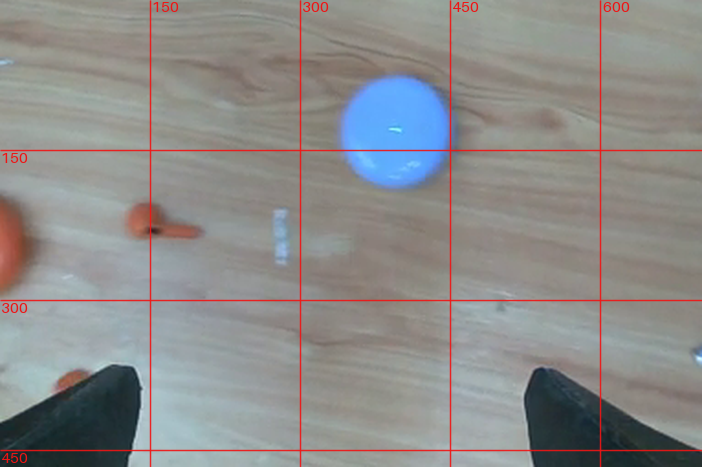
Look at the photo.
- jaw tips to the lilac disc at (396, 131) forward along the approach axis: 6.8 in
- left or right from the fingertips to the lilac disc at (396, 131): Right
